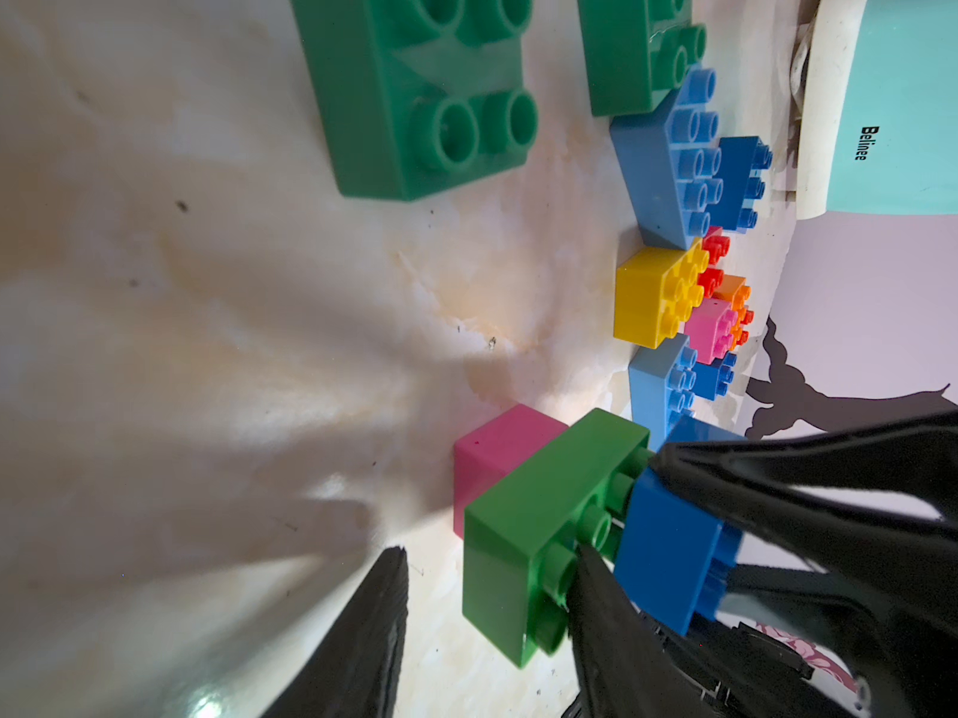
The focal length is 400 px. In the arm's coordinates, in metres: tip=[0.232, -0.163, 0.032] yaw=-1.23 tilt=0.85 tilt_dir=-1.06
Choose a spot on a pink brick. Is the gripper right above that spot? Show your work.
Pink brick: pixel (496, 446)
Where the gripper would land: (482, 572)
Error right in the picture ≈ 0.019 m
Error up in the picture ≈ 0.018 m
Picture right, in the arm's axes = (cos(yaw), sin(yaw)) = (cos(-1.23), sin(-1.23)) = (0.334, -0.942)
Picture up, in the arm's axes = (-sin(yaw), cos(yaw)) = (0.942, 0.334)
Move = error right · picture right + error up · picture up = 0.019 · (0.334, -0.942) + 0.018 · (0.942, 0.334) = (0.023, -0.012) m
Target = tip + move = (0.232, -0.163) + (0.023, -0.012) = (0.255, -0.175) m
Distance to move = √(0.023² + (-0.012)²) = 0.026 m
Lined up (within 0.02 m)? 0.026 ≥ 0.02, so no
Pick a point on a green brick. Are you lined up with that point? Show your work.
Green brick: pixel (530, 490)
Where the gripper would land: (482, 572)
Error right in the picture ≈ 0.011 m
Error up in the picture ≈ 0.018 m
Picture right, in the arm's axes = (cos(yaw), sin(yaw)) = (cos(-1.23), sin(-1.23)) = (0.334, -0.942)
Picture up, in the arm's axes = (-sin(yaw), cos(yaw)) = (0.942, 0.334)
Move = error right · picture right + error up · picture up = 0.011 · (0.334, -0.942) + 0.018 · (0.942, 0.334) = (0.021, -0.004) m
Target = tip + move = (0.232, -0.163) + (0.021, -0.004) = (0.253, -0.167) m
Distance to move = √(0.021² + (-0.004)²) = 0.021 m
Lined up (within 0.02 m)? 0.021 ≥ 0.02, so no
